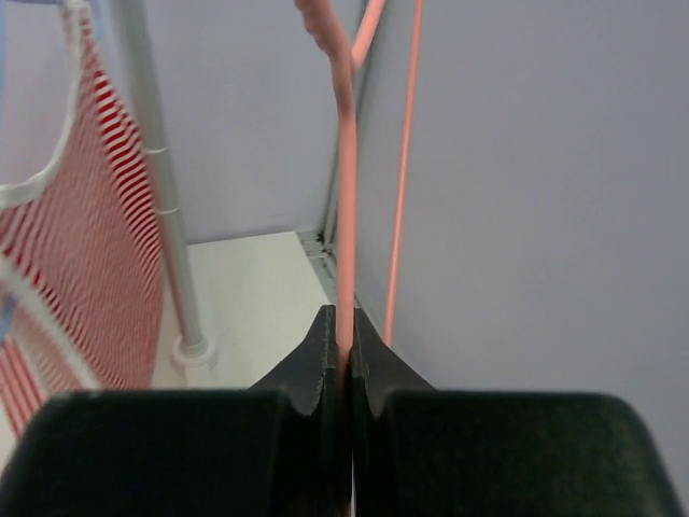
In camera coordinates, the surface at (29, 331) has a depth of 9.9 inches.
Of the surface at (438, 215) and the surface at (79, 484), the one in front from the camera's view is the surface at (79, 484).
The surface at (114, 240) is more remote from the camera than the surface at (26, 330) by 6.6 inches.
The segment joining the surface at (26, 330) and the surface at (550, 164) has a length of 15.9 inches.
